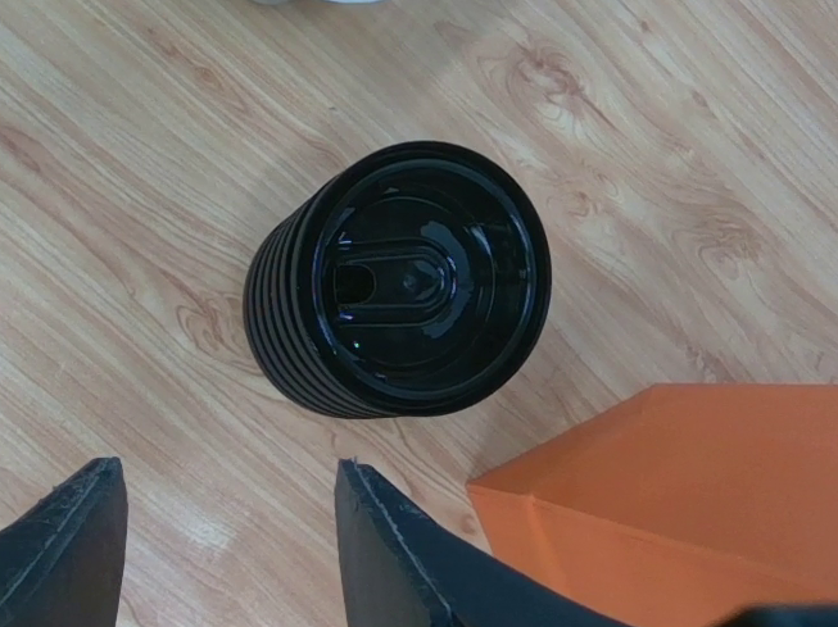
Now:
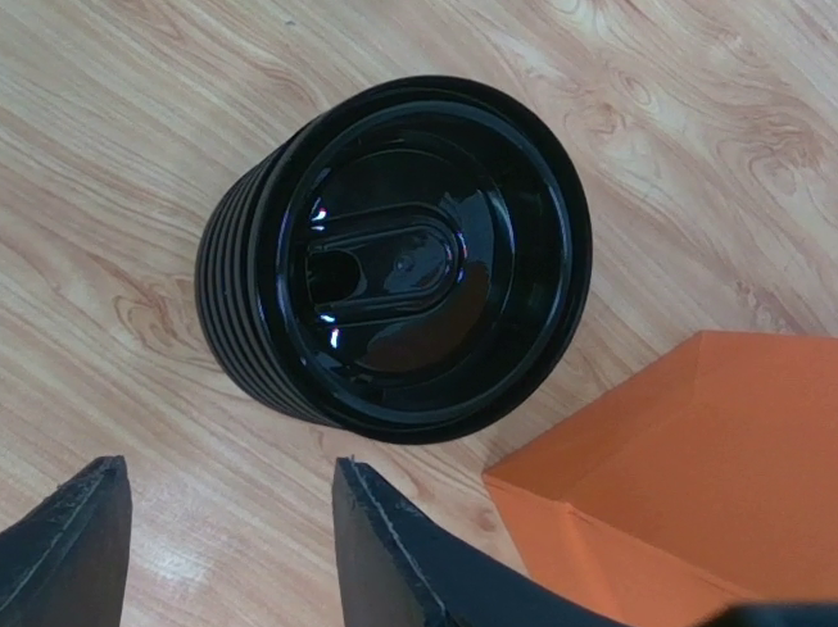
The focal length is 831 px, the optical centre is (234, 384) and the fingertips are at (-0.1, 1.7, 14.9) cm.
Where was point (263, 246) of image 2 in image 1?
[302, 259]
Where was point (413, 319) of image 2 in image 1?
[415, 326]
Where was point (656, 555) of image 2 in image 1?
[595, 523]
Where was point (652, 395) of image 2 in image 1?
[610, 425]
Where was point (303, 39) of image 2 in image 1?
[341, 121]
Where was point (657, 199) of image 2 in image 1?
[622, 272]
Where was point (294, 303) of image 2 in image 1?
[324, 304]
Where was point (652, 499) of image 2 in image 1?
[596, 487]
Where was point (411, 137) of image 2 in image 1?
[417, 188]
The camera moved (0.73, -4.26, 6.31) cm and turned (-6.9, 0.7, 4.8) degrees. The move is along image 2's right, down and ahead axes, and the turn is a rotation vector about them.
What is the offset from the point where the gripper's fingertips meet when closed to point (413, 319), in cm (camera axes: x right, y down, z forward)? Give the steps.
Same point in image 1: (415, 326)
Lens distortion: small
With the camera's turn undone = (415, 326) rotated by (6.9, -0.7, -4.8) degrees = (398, 210)
Shift in y = 210 - 319 = -109 px
Pixels from centre = 210 - 384 = -174 px
Depth = (focal length × move down - pixels from centre × move ahead) / shift = (831 × (-4.26) - (-174) × 6.31) / (-109) = (-3540.06 - (-1097.94)) / (-109) = -2442.12 / (-109) = 22.4 cm
Right of the camera = (x - centre x) × depth / focal length = (413 - 234) × 22.4 / 831 = 4.8 cm
Down from the camera = (y - centre y) × depth / focal length = (319 - 384) × 22.4 / 831 = -1.8 cm
Offset = (right, down, depth) - fingertips = (4.8, -1.8, 22.4) - (-0.1, 1.7, 14.9) = (4.9, -3.5, 7.5) cm
Between the fingers? no
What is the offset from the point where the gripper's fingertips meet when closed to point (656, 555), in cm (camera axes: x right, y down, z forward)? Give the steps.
Same point in image 1: (595, 523)
Lens distortion: small
With the camera's turn undone = (595, 523) rotated by (6.9, -0.7, -4.8) degrees = (585, 392)
Shift in y = 392 - 555 = -163 px
Pixels from centre = 392 - 384 = 8 px
Depth = (focal length × move down - pixels from centre × move ahead) / shift = (831 × (-4.26) - 8 × 6.31) / (-163) = (-3540.06 - 50.48) / (-163) = -3590.54 / (-163) = 22.0 cm
Right of the camera = (x - centre x) × depth / focal length = (656 - 234) × 22.0 / 831 = 11.2 cm
Down from the camera = (y - centre y) × depth / focal length = (555 - 384) × 22.0 / 831 = 4.5 cm
Offset = (right, down, depth) - fingertips = (11.2, 4.5, 22.0) - (-0.1, 1.7, 14.9) = (11.3, 2.8, 7.1) cm
Between the fingers? no
